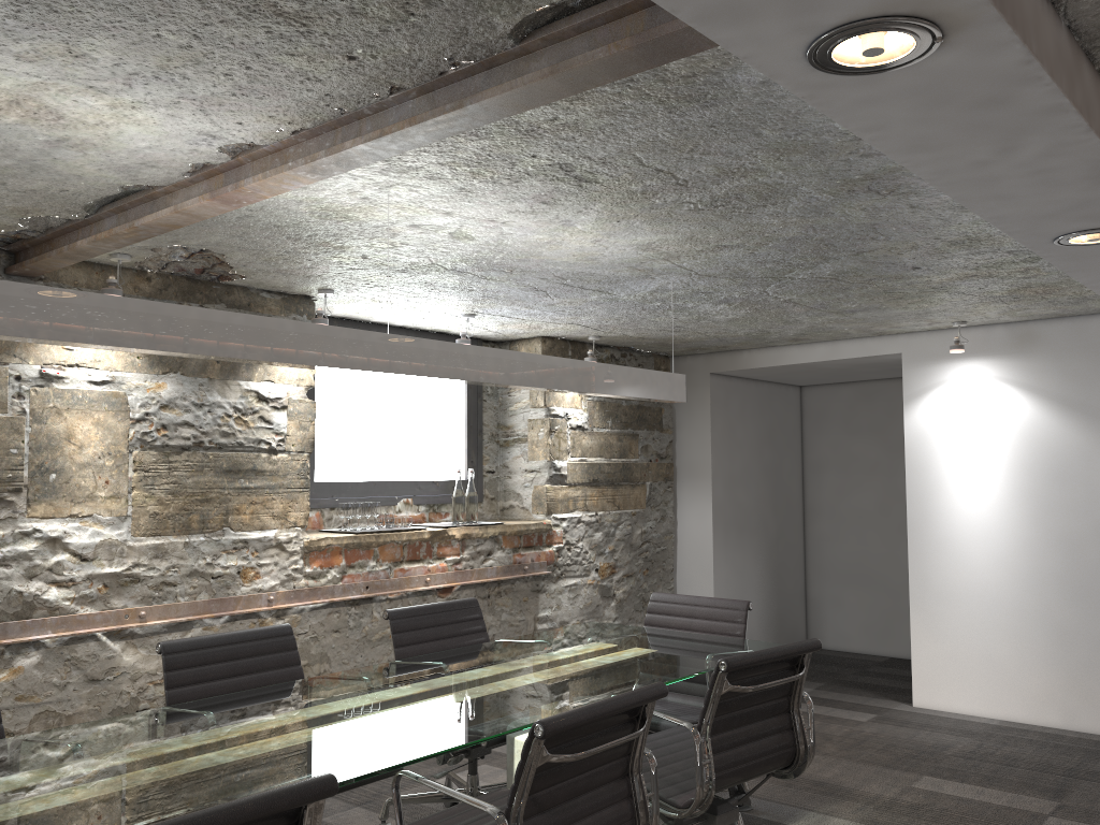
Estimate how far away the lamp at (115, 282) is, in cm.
346.5
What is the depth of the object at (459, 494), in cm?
506.7
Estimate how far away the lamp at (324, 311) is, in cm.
415.5
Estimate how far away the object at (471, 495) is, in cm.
513.7
